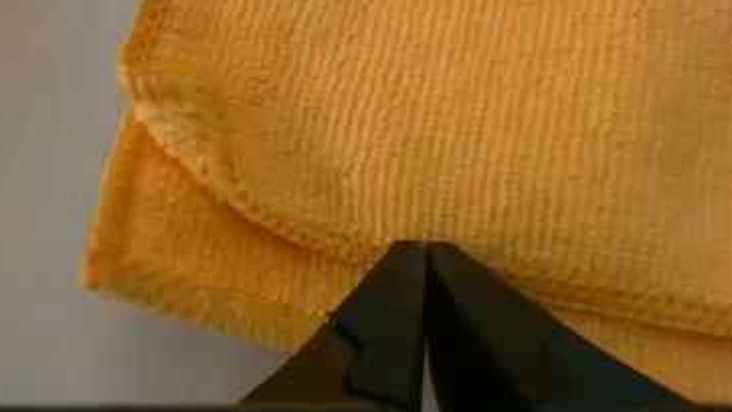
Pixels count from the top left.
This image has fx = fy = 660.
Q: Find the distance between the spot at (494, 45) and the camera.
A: Close to 11cm.
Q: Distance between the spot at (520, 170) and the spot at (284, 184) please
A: Straight line: 4cm.
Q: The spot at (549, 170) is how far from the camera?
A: 11cm.
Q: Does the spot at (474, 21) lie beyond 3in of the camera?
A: yep
